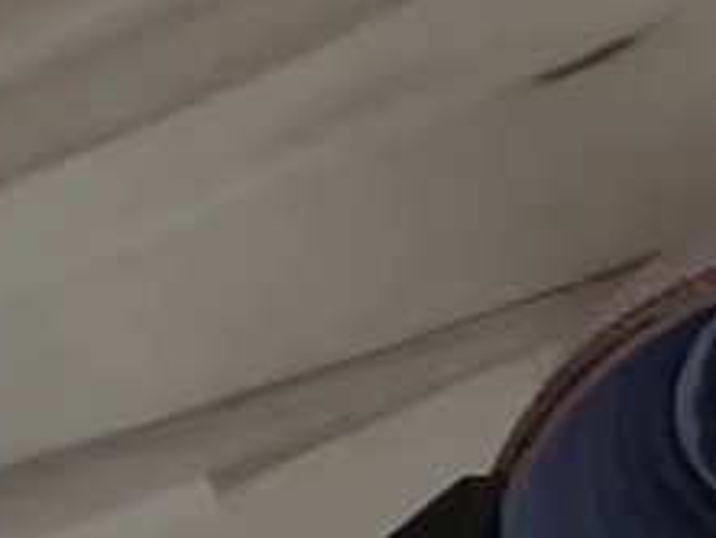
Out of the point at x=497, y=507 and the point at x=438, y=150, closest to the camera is the point at x=497, y=507.
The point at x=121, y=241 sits 208 millimeters from the camera.
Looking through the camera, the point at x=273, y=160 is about 199 millimeters away.
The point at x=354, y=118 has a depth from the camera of 194 millimeters.
